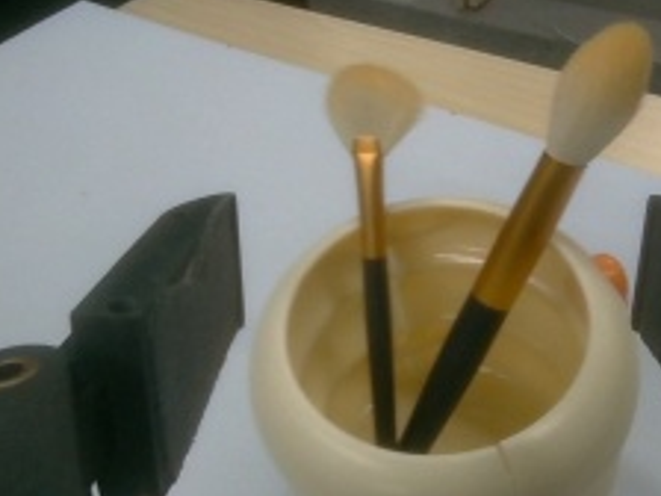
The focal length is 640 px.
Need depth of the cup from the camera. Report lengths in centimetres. 14.0
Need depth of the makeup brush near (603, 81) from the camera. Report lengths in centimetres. 15.3
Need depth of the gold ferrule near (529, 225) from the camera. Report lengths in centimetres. 16.8
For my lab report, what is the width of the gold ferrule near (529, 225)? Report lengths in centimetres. 1.2
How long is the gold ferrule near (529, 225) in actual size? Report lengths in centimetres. 4.4
